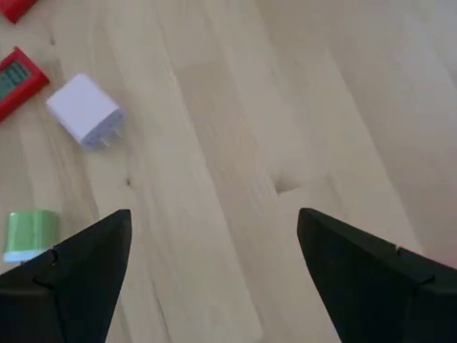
**Question:** Choose left or right: where is the gripper relative to the green block at (32, 234) in the picture?
a. right b. left
**Answer:** a

**Question:** Is the pale pink block at (85, 110) to the right of the fingers?
a. No b. Yes
**Answer:** a

